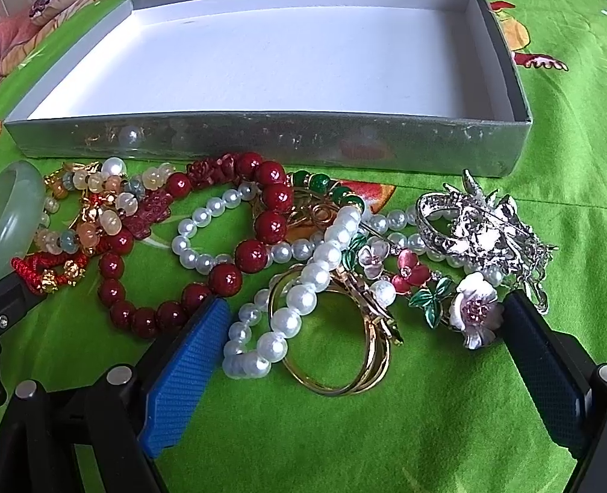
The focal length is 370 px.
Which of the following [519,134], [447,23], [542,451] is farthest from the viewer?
[447,23]

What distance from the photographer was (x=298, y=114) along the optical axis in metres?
0.131

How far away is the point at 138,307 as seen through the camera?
13.4cm

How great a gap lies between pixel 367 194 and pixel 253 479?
0.112 metres

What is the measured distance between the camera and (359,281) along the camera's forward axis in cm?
10.7

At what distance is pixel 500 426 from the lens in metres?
0.093

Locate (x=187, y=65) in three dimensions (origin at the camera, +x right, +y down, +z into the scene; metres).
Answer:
(-0.080, -0.114, 0.214)

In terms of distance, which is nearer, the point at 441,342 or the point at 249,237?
the point at 441,342

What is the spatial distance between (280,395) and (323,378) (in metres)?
0.015

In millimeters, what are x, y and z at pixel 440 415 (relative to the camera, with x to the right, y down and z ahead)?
(39, 53, 99)

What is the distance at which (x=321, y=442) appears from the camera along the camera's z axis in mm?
101

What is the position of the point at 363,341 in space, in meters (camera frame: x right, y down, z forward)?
(0.018, 0.031, 0.116)

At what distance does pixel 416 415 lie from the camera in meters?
0.101

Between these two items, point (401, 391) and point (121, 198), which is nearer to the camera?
point (401, 391)

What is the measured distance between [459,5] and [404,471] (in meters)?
0.275

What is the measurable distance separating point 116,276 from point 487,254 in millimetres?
140

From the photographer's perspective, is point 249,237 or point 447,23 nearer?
point 249,237

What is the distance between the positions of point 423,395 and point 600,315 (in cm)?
7.1

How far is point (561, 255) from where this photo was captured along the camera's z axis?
0.115 meters

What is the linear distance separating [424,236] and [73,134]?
0.182m

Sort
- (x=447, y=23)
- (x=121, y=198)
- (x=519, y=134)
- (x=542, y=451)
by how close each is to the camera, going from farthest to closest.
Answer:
(x=447, y=23) > (x=121, y=198) > (x=519, y=134) > (x=542, y=451)

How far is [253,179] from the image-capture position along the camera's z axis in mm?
143

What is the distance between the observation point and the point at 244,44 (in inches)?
8.56
